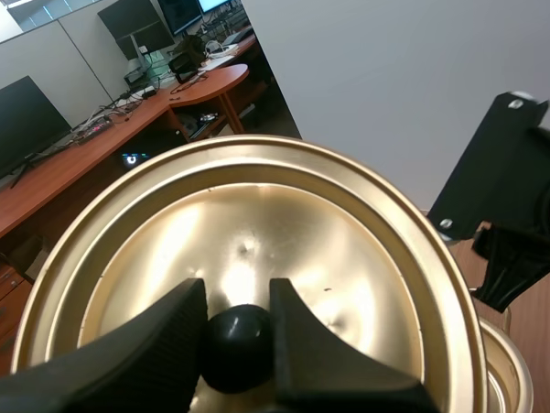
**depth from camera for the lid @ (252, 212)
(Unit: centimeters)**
15.2 centimeters

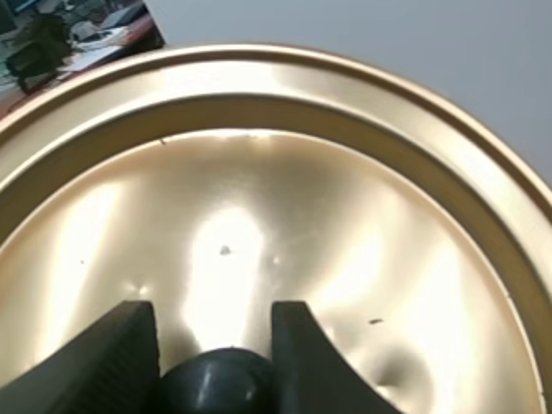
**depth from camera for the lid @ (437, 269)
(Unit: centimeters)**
14.2 centimeters

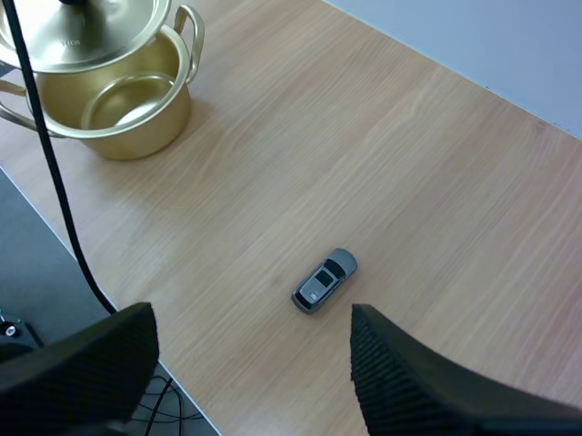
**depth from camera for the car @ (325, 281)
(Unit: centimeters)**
30.4 centimeters

